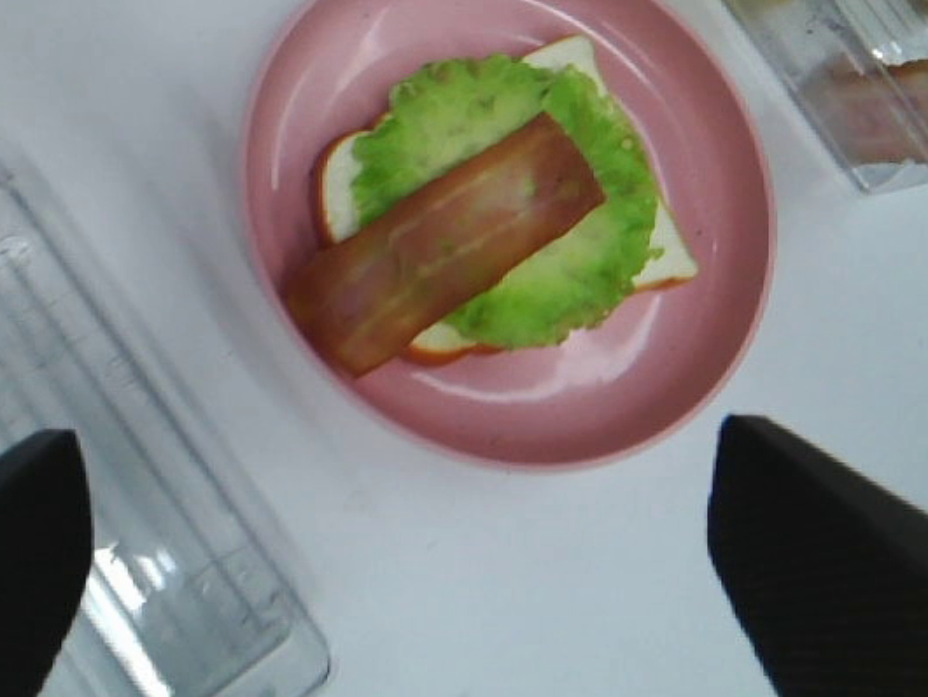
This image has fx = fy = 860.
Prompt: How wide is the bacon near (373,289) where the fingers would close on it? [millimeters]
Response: About 42 millimeters.

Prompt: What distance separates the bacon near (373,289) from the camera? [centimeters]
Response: About 30.1 centimeters.

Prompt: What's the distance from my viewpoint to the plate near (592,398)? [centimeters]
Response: About 33.6 centimeters.

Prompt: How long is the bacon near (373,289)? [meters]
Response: About 0.122 meters.

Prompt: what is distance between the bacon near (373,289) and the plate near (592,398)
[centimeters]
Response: About 10.1 centimeters.

